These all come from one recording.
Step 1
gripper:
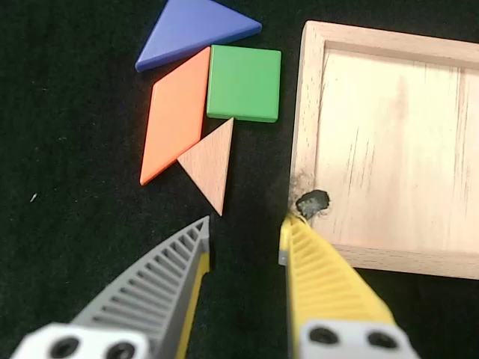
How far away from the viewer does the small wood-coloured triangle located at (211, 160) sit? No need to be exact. Roughly 16cm from the viewpoint.
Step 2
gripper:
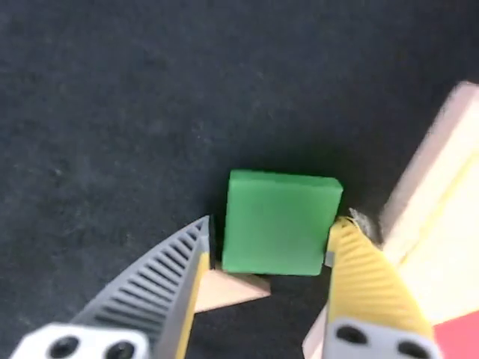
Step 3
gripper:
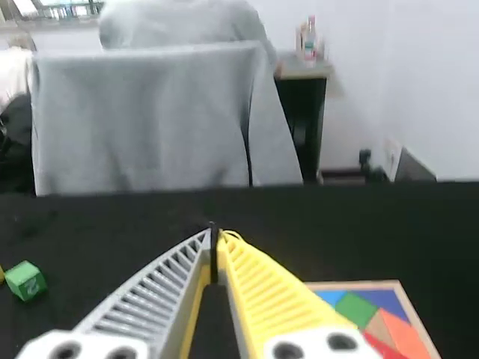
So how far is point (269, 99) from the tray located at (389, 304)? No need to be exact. They're about 49cm apart.
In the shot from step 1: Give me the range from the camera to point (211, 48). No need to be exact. Close to 17cm.
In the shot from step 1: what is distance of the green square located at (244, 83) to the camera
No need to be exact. Maybe 17cm.
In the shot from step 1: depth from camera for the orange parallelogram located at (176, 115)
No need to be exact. I'd say 16cm.
